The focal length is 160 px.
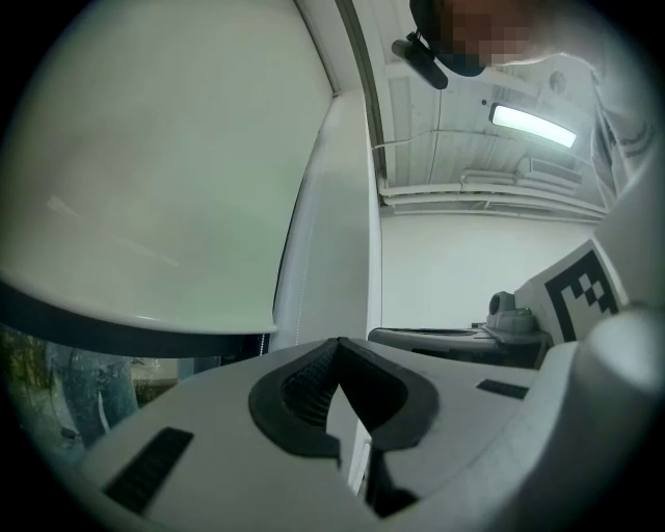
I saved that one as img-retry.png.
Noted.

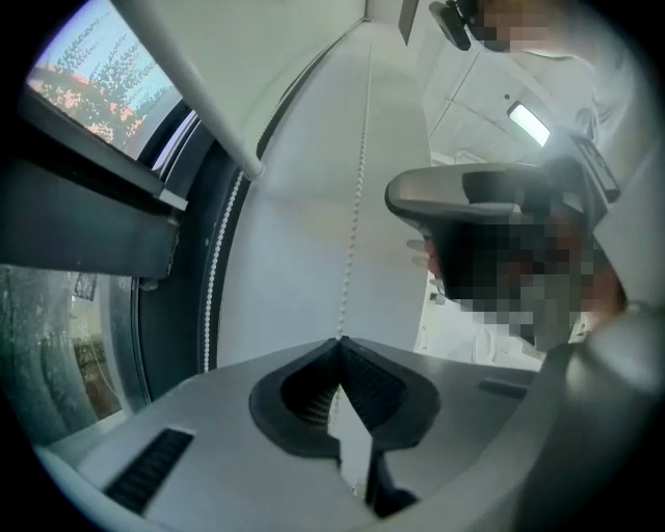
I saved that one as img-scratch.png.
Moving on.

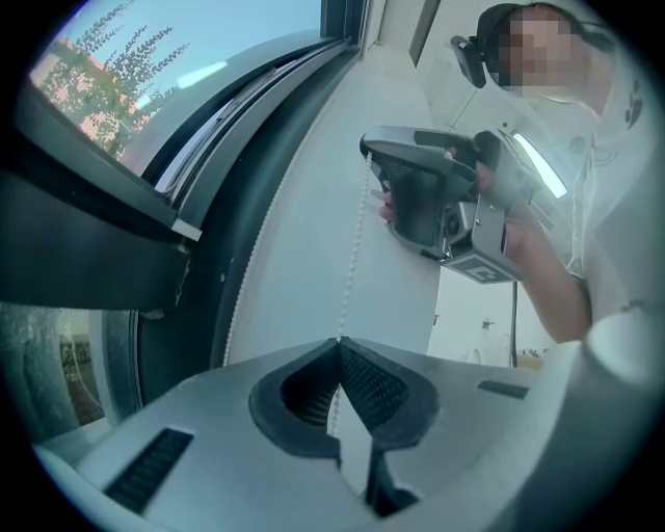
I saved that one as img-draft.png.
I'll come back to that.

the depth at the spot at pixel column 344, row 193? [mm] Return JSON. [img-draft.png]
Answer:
{"result_mm": 188}
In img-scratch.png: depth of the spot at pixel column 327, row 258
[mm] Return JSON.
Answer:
{"result_mm": 162}
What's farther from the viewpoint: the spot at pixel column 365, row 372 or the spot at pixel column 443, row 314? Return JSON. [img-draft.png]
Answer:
{"result": "spot at pixel column 443, row 314"}
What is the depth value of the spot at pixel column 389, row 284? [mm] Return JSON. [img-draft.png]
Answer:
{"result_mm": 169}
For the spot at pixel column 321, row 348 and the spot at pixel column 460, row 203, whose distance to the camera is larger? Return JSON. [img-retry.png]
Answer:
{"result": "spot at pixel column 460, row 203"}
